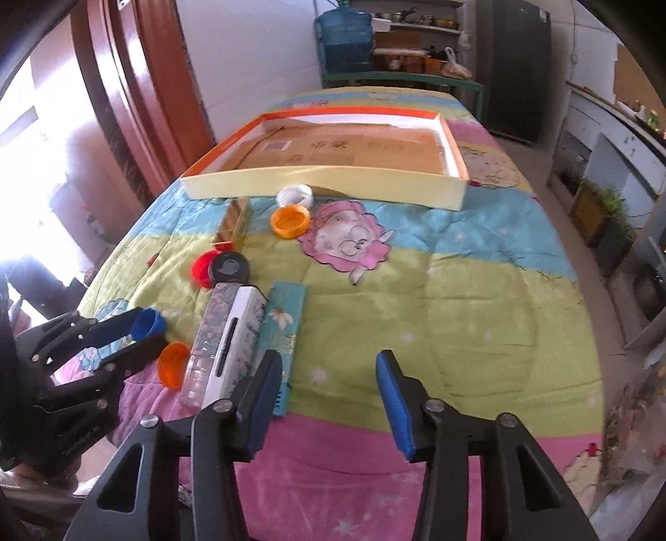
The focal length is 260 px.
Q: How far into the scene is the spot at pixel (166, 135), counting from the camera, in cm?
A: 30.4 centimeters
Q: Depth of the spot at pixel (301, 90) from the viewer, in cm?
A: 74.3 centimeters
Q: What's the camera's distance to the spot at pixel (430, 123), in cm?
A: 31.1 centimeters
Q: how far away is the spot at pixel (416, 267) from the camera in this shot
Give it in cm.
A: 16.8 centimeters
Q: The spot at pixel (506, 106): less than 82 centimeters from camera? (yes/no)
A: No
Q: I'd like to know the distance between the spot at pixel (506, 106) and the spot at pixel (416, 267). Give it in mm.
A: 2376 millimeters
